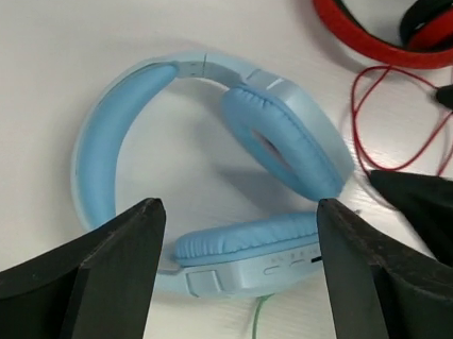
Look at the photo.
Moving from the ear cup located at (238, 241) to the headphones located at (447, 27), does the horizontal pixel coordinate increase? Yes
Suppose the headphones leans over sideways onto the ear cup. Which side of the headphones should be propped, left or right, camera's view? Left
In pixel coordinates with the origin at the top-left and y increasing downward, which has the smaller y value: the headphones or the ear cup? The headphones
